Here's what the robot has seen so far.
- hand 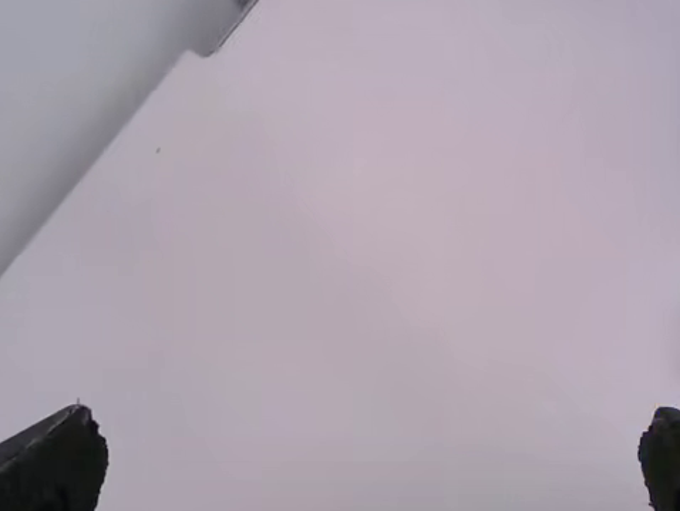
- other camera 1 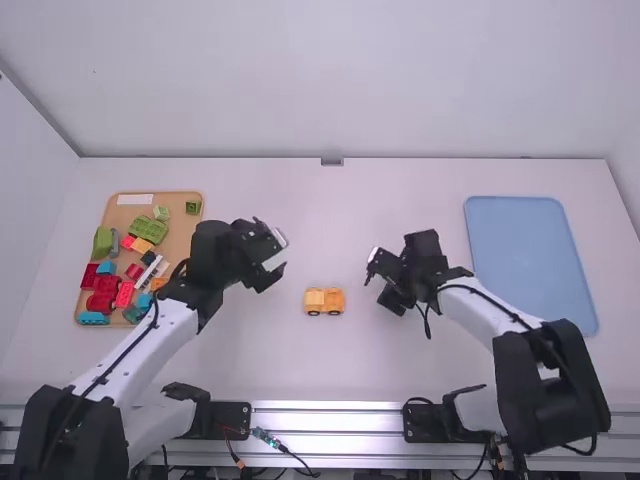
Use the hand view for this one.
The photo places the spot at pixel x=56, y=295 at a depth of 15.5 in.
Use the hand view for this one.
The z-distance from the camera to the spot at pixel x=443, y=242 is 11.1 in.
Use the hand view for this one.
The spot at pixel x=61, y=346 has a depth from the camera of 14.6 in.
